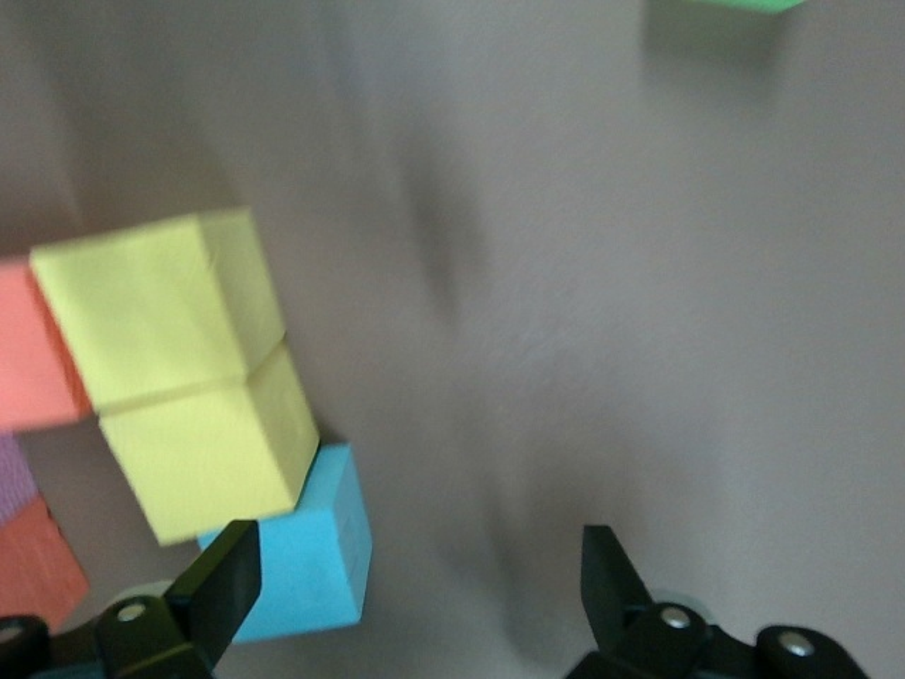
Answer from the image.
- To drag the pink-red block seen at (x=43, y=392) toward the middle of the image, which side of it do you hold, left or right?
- Right.
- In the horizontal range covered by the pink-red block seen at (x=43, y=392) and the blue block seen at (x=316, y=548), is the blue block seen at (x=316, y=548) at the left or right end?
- Right.
